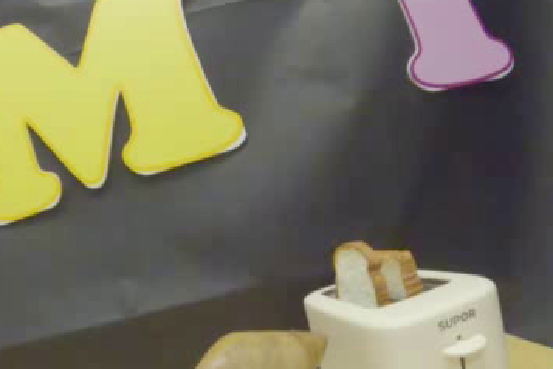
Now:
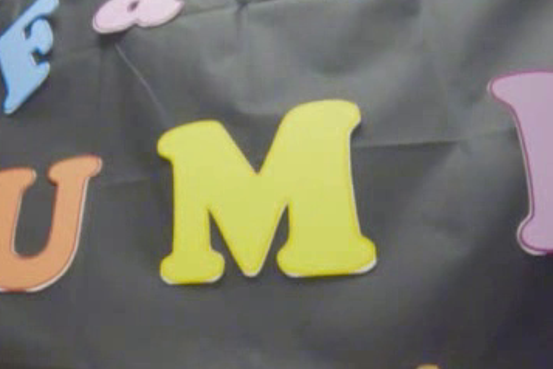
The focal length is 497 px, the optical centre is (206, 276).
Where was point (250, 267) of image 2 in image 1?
[92, 177]
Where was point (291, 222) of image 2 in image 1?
[130, 111]
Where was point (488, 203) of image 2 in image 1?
[365, 43]
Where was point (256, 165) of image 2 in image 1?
[72, 57]
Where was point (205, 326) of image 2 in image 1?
[58, 266]
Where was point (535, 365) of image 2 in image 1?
[464, 223]
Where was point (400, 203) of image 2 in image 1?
[258, 62]
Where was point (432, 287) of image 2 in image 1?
[324, 154]
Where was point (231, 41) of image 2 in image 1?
out of view
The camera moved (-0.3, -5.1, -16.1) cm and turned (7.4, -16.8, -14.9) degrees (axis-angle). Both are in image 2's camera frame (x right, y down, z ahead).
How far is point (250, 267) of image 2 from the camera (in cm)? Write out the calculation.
In image 1: (92, 177)
Lens distortion: too large to triangulate
Estimated depth ≈ 78.3 cm
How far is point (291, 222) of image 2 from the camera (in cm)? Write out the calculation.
In image 1: (130, 111)
Lens distortion: too large to triangulate
Estimated depth ≈ 76.3 cm
